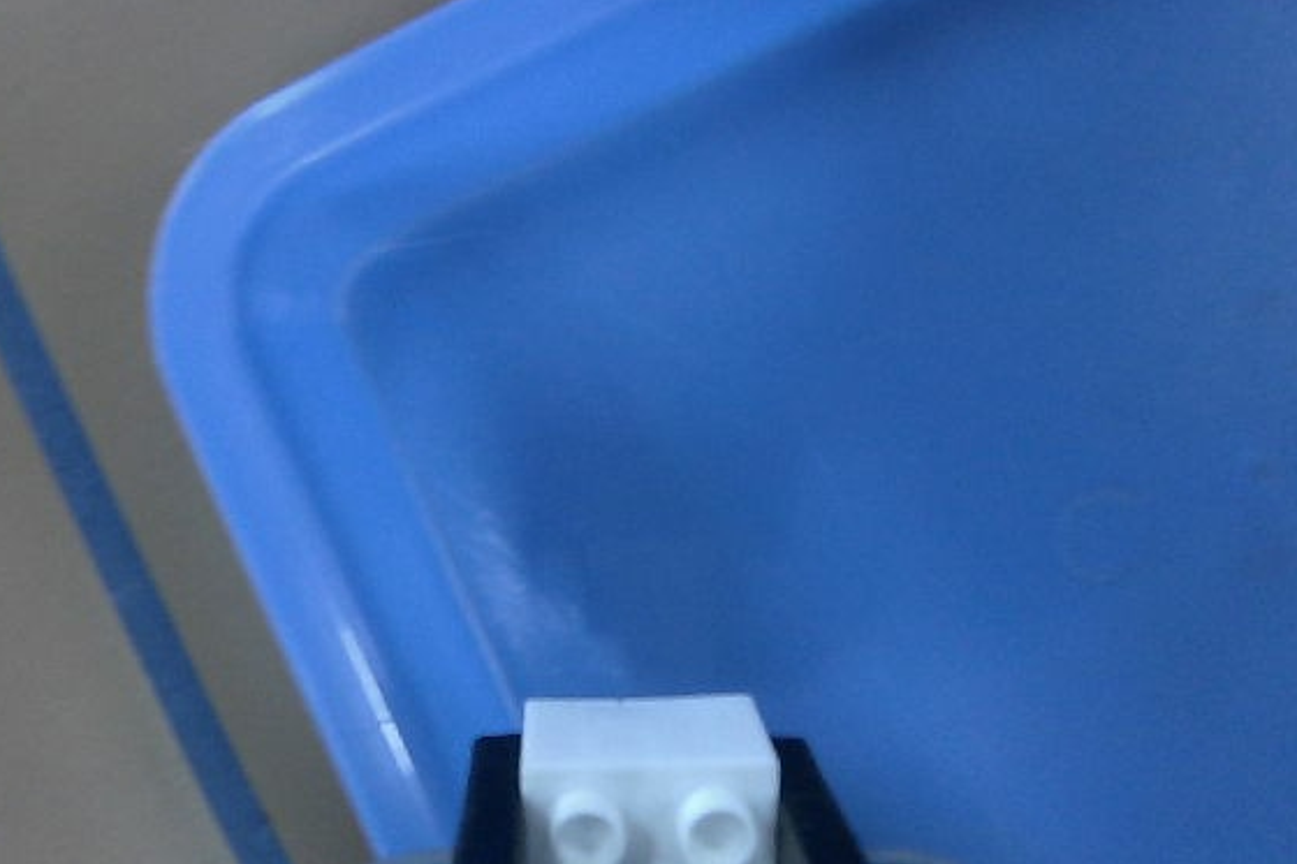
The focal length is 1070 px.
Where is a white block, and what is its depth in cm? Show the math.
Position in the image: (647, 793)
Edge pixels: (526, 825), (774, 825)
Apparent size = 774 - 526 = 248 px
Actual size ~ 3.1 cm
Distance from the camera = focal length * actual size / apparent size = 1070 * 3.1 / 248 = 13.4 cm
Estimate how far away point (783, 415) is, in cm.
20.3
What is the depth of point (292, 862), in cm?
22.1
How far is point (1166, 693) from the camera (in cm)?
20.2
